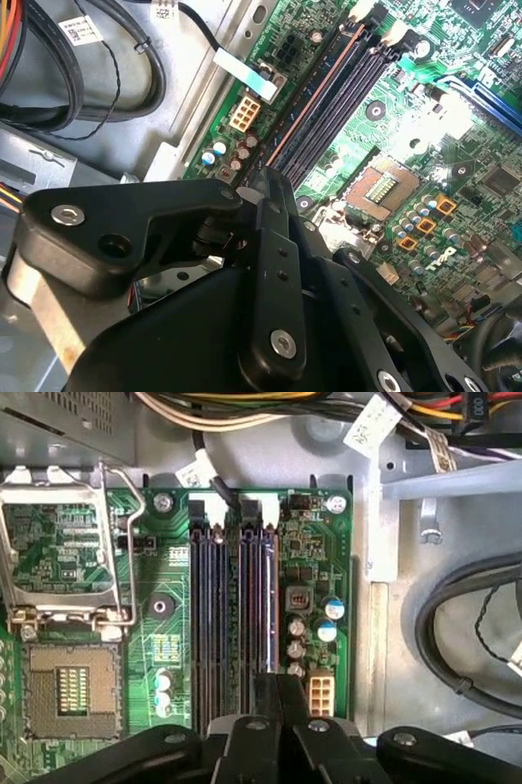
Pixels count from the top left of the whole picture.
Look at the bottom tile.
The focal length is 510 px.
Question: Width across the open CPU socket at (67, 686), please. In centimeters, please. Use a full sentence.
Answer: To grasp the open CPU socket at (67, 686), the gripper must open about 4.0 cm.

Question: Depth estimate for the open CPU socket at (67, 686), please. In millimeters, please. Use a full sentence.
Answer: Relative to the camera, the open CPU socket at (67, 686) sits at a depth of 216 mm.

